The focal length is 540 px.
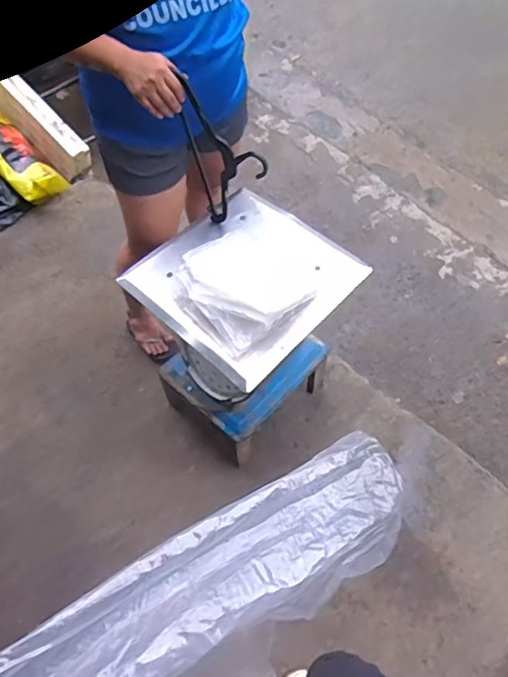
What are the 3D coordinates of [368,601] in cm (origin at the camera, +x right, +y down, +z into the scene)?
(26.9, 61.6, 127.3)

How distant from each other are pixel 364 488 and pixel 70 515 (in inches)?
41.21

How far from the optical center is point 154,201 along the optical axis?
1.268 m

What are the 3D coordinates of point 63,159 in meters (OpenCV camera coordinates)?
(-0.729, -0.682, 2.076)

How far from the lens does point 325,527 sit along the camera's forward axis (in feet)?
1.605

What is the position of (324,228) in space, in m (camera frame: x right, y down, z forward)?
(0.275, -0.433, 2.133)

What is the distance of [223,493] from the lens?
140.3 centimetres

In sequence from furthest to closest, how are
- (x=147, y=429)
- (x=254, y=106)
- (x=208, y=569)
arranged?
(x=254, y=106), (x=147, y=429), (x=208, y=569)

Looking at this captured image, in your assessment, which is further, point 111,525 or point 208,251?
point 111,525

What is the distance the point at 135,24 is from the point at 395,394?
4.111 ft

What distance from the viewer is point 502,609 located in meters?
1.245

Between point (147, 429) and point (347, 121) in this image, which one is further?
point (347, 121)

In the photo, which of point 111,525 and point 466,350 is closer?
point 111,525

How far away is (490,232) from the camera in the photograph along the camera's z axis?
209.6cm

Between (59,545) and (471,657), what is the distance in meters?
0.976

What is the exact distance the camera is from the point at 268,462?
143.3 cm

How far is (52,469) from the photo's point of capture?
1405mm

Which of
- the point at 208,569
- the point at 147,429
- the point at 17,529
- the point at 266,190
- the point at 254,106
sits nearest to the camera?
the point at 208,569

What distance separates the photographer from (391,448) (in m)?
1.434

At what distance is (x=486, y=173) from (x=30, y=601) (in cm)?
218.2

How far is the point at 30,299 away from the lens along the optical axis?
5.625ft

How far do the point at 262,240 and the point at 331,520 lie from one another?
0.762 m

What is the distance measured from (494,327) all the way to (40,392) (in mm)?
1447
